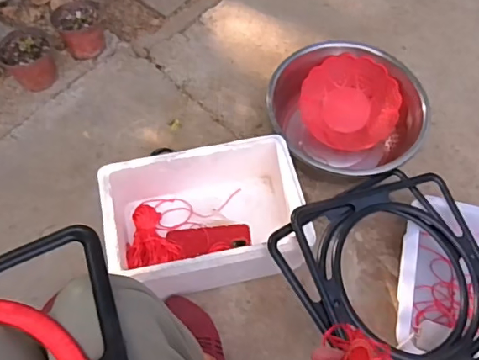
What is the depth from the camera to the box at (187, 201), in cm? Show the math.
Opposite edges: (103, 237), (304, 200)
True size across the line of sight ≈ 37.0 cm
Apparent size = √((304 - 103)² + (237 - 200)²) = 204 px
Focal length ≈ 480 px
Depth = focal length · true size / apparent size = 480 · 37.0 / 204 = 87.1 cm
